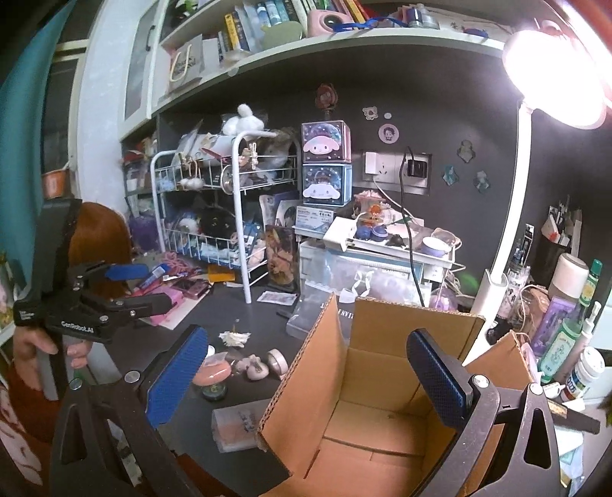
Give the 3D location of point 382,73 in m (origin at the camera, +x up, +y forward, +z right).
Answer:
(0.397, 0.363, 0.164)

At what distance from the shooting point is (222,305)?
50.2cm

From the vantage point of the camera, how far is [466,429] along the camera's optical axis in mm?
43

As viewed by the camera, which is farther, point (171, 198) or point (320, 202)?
point (171, 198)

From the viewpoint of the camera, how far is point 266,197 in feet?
1.86

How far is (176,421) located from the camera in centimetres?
23.1

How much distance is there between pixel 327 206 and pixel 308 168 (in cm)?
8.6

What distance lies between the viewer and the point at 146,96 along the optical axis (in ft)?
1.67

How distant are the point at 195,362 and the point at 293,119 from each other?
62.4 cm

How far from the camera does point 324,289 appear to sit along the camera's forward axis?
42.5 centimetres

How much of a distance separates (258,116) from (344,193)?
0.28 meters

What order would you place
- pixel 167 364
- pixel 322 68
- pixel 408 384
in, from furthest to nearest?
pixel 322 68
pixel 408 384
pixel 167 364

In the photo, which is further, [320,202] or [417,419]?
[320,202]

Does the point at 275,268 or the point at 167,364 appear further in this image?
the point at 275,268

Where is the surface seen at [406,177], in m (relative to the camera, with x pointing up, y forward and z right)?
(0.196, 0.497, 0.238)

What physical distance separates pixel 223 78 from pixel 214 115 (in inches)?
12.43

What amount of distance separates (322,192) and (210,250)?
295mm

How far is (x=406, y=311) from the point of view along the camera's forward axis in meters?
0.20

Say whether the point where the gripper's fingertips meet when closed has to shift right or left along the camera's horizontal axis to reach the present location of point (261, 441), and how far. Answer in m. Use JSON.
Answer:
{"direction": "left", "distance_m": 0.025}

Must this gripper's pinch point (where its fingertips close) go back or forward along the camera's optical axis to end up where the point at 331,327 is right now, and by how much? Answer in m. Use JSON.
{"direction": "forward", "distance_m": 0.078}

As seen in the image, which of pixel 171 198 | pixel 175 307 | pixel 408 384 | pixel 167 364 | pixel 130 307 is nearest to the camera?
pixel 167 364

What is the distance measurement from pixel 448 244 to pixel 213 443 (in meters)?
0.48

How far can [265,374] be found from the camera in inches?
12.58

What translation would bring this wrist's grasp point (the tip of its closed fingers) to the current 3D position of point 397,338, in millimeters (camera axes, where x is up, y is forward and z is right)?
(-43, 89, 93)

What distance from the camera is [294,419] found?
136 mm

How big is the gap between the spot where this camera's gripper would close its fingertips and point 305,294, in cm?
30.8

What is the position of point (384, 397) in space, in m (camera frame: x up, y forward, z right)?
(-0.173, 0.251, 0.101)
